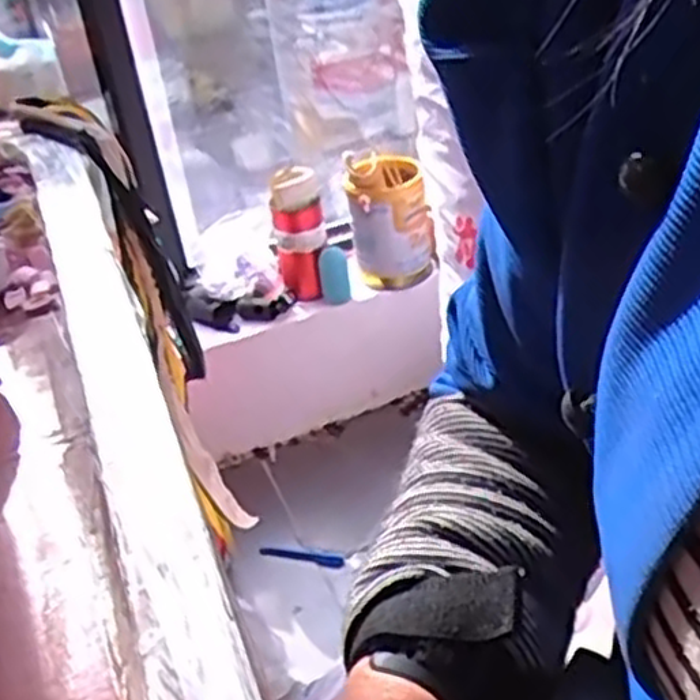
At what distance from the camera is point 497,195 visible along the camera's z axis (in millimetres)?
254

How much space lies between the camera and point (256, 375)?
4.914 feet

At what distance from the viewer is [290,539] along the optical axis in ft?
4.56

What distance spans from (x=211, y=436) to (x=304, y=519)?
20.4 cm

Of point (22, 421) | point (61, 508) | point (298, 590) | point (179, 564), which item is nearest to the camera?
point (179, 564)

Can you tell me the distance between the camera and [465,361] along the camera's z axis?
0.35 metres

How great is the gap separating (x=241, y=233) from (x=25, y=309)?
0.87m

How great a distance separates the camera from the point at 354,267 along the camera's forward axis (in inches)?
61.43

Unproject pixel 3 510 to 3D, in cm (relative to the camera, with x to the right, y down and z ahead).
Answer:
(-17.7, 8.2, 48.2)

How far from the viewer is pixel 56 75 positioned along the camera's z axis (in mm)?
1088

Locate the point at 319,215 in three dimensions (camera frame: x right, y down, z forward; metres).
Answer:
(-0.048, -0.212, 1.481)

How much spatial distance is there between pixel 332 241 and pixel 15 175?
801mm

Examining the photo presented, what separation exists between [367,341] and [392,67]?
675mm

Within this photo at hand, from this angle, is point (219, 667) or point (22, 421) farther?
point (22, 421)

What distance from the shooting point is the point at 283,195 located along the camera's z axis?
145.0 cm

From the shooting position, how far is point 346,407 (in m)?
1.62

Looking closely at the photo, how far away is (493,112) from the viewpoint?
237 mm

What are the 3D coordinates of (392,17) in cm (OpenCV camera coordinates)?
(8.3, -64.6, 181.4)

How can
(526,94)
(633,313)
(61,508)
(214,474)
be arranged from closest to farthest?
(633,313) → (526,94) → (61,508) → (214,474)

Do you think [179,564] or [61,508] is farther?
[61,508]

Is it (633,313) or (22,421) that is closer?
(633,313)

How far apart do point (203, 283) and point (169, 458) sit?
1076mm

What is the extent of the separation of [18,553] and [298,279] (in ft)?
3.58
